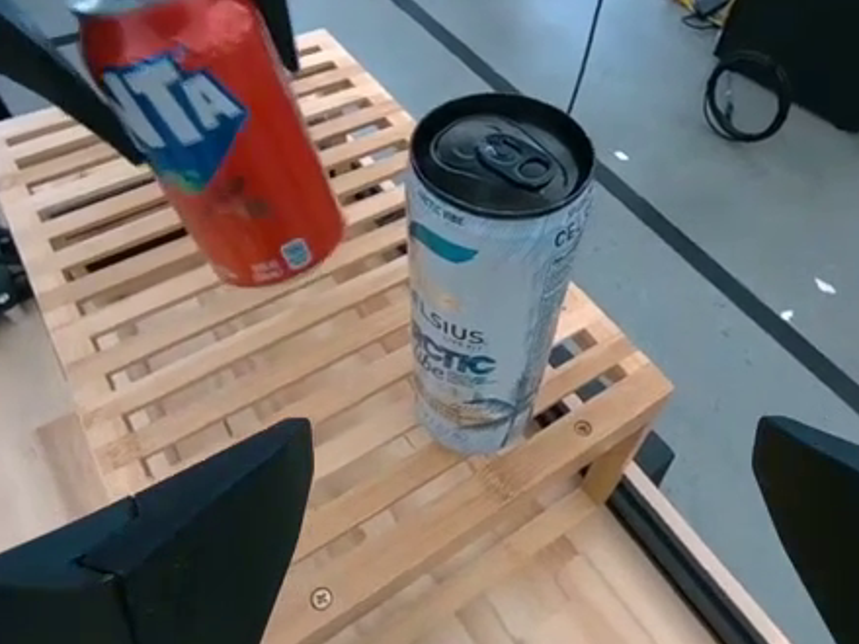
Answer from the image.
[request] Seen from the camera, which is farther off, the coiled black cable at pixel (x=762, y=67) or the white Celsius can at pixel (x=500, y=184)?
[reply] the coiled black cable
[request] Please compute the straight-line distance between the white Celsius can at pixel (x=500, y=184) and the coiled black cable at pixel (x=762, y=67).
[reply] 2304 mm
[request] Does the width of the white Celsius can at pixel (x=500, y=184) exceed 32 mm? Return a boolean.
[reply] true
